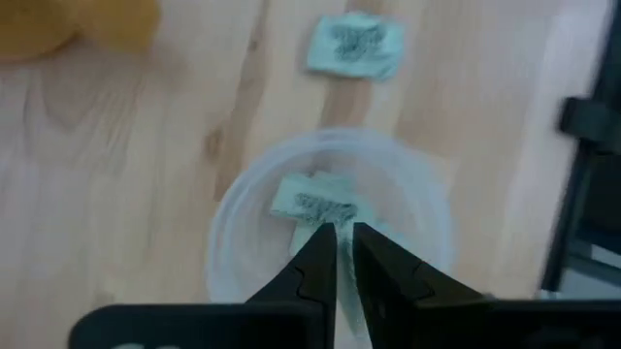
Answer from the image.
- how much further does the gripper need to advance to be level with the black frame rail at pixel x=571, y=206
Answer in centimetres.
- Looks like 12.0 centimetres.
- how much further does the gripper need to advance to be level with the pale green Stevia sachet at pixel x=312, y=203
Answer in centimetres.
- Looks like 6.5 centimetres.
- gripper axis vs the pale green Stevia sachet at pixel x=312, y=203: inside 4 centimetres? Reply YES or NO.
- YES
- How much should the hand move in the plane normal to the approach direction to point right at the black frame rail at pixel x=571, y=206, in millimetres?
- The gripper should go 187 millimetres right and 46 millimetres down.
